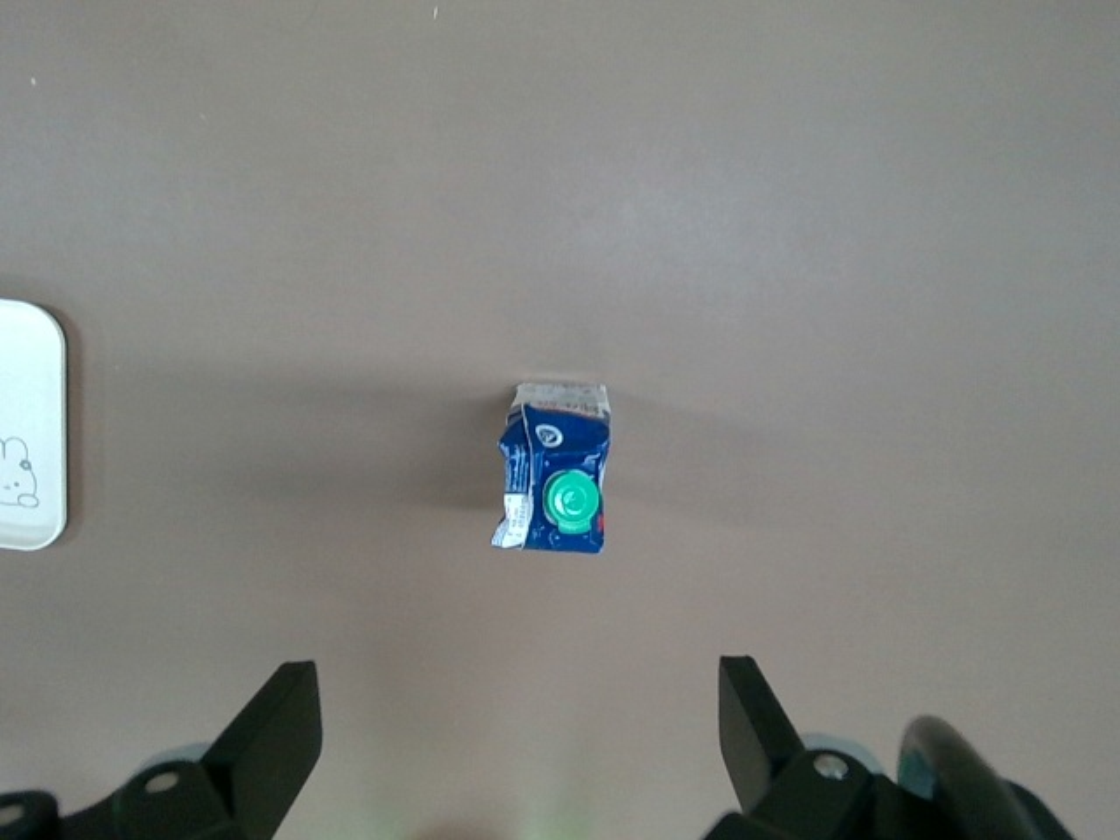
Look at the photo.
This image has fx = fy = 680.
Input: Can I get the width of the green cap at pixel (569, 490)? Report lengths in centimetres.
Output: 3.1 cm.
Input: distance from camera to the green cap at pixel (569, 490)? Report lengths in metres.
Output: 0.389 m.
